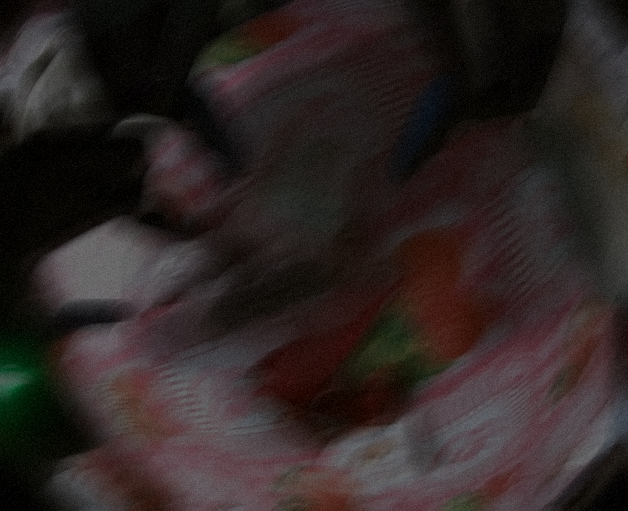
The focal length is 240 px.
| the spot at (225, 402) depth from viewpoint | 119 millimetres |
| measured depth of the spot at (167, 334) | 127 millimetres |
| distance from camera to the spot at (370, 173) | 118 millimetres |
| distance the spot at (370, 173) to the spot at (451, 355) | 107 millimetres |
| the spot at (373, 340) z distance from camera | 112 millimetres |
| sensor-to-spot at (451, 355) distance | 106 millimetres |
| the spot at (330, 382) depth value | 112 millimetres |
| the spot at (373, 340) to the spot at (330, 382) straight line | 33 millimetres |
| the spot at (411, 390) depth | 107 millimetres |
